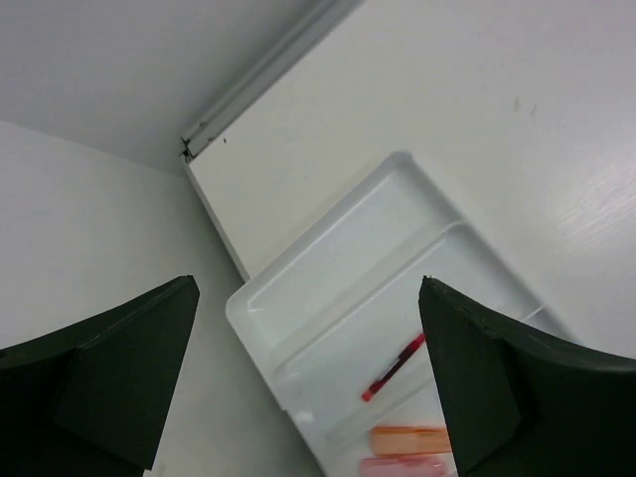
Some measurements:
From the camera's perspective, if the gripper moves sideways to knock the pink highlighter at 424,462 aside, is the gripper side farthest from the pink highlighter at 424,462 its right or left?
Left
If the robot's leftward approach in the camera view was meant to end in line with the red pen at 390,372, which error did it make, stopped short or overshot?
Overshot
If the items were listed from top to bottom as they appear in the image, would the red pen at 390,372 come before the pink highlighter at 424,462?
Yes
